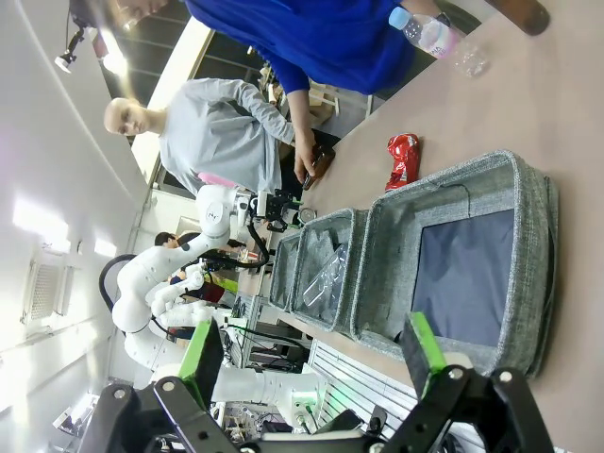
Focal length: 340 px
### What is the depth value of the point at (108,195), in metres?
Roughly 3.738 metres from the viewpoint.

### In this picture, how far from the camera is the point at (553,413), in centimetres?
It's roughly 22.7 centimetres from the lens.

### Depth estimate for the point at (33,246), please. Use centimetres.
I'd say 214.1 centimetres.

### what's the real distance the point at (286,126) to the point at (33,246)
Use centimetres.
Approximately 236.3 centimetres.

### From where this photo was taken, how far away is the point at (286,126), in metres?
1.243 metres, roughly.

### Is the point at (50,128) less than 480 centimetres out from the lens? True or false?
True

